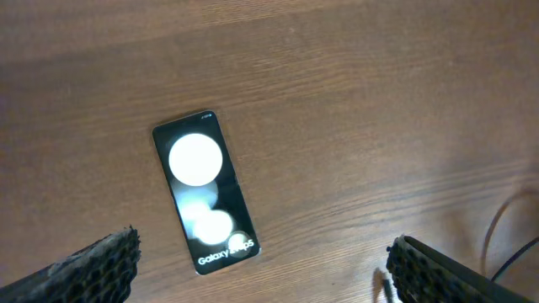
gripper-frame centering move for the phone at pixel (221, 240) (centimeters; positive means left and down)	(5.1, 13.8)
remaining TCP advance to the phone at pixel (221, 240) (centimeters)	14.6
